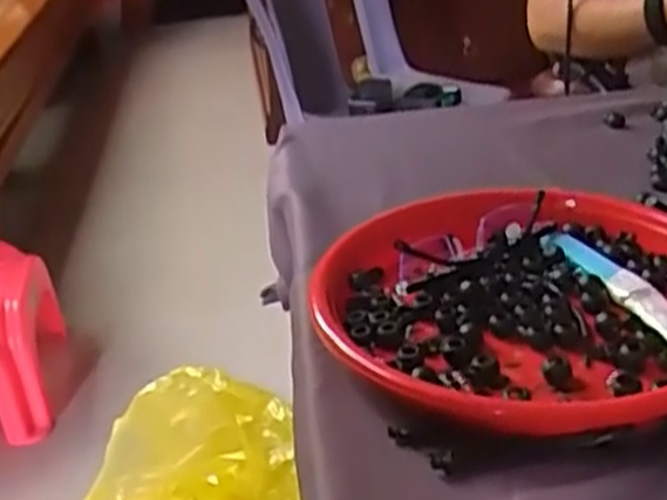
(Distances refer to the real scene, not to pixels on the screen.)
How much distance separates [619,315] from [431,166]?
44.9cm

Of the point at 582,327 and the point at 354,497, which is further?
the point at 582,327

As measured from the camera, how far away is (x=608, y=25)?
121.3cm

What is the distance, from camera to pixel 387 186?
97.2 centimetres

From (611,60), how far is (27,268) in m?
0.915

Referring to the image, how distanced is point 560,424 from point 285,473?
194 millimetres

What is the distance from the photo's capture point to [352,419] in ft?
1.591

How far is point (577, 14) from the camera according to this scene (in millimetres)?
1193

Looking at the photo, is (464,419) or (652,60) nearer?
(464,419)

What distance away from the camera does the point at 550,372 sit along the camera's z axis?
20.02 inches

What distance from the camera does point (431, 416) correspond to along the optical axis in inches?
18.67

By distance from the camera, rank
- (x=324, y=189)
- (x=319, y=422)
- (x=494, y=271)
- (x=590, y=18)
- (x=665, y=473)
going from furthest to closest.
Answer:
(x=590, y=18) → (x=324, y=189) → (x=494, y=271) → (x=319, y=422) → (x=665, y=473)

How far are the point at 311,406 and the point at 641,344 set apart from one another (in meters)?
0.189

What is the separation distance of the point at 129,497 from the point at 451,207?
31.0 cm

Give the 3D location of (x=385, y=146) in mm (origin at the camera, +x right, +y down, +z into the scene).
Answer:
(53, -106, 960)

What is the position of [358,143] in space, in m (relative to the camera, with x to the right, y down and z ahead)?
(0.025, -0.108, 0.941)

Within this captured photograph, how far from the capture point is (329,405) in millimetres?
502

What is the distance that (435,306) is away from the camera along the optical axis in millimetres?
569

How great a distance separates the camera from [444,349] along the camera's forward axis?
1.756 feet

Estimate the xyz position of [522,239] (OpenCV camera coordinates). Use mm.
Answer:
(132, -7, 649)

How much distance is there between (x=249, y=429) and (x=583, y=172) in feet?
1.633

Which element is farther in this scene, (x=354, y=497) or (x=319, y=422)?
(x=319, y=422)

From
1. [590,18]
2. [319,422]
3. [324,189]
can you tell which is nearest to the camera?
[319,422]
